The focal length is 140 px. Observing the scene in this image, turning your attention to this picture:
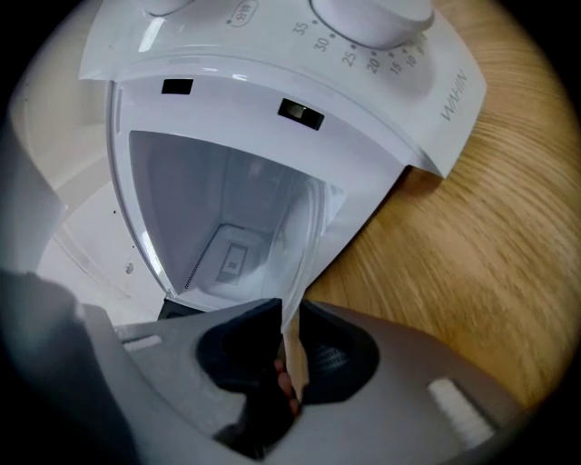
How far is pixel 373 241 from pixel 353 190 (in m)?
0.058

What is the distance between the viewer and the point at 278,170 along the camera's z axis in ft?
1.005

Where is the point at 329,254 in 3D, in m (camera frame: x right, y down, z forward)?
(0.038, 0.023, 0.133)

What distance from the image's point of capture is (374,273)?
0.346ft

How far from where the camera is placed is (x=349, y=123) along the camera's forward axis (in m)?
0.061

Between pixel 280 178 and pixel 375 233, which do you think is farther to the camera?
pixel 280 178

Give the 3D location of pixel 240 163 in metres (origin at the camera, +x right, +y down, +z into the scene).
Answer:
(-0.117, -0.157, 0.284)

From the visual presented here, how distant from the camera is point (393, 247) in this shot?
95mm

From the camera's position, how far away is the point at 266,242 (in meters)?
0.422

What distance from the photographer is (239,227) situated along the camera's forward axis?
1.383 feet

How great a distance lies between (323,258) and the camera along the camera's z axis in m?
0.136

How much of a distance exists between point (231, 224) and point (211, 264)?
0.150m

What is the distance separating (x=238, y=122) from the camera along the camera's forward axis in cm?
6.3

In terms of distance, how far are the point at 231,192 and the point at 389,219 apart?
1.166 ft

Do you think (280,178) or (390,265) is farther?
(280,178)

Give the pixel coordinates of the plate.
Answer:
(303,245)

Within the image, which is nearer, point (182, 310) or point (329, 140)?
point (329, 140)

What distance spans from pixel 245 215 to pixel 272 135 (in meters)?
0.356
